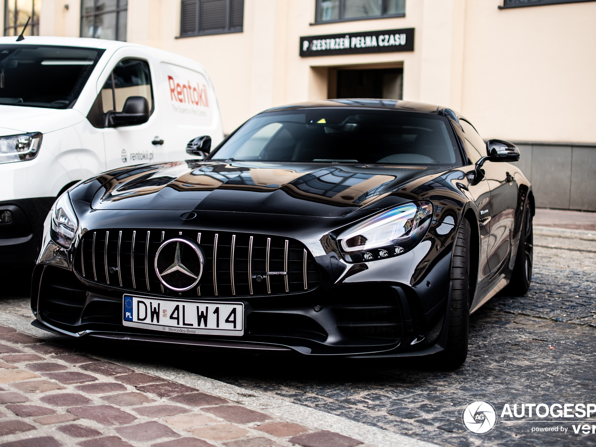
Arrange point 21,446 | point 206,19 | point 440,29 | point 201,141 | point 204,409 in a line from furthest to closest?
point 206,19 → point 440,29 → point 201,141 → point 204,409 → point 21,446

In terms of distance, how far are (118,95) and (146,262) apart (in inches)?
129

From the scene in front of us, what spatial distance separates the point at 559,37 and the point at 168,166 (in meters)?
12.1

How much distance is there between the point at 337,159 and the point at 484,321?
4.92 feet

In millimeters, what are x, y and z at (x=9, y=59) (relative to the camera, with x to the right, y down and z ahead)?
(-2480, -1409, 6304)

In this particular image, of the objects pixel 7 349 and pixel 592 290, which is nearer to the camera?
pixel 7 349

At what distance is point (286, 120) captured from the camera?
5.06 meters

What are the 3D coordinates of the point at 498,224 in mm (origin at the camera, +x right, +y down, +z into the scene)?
(1251, 5, 4592)

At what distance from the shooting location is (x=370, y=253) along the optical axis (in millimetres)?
3176

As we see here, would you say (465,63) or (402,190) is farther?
(465,63)

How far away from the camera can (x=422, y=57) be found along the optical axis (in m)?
16.0

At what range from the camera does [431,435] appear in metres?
2.76

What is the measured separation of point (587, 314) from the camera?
5142 millimetres

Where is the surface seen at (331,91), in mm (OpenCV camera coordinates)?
(853, -3389, 18867)

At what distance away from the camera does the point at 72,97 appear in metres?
5.79

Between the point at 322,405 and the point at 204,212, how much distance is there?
1.00m

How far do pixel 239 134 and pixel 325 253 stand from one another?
2.18 m

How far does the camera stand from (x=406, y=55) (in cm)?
1647

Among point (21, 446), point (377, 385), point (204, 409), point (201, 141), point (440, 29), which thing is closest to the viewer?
point (21, 446)

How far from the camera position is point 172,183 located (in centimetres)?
380

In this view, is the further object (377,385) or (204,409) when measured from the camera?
(377,385)

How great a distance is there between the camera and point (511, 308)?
5353mm

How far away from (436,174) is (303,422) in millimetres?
1723
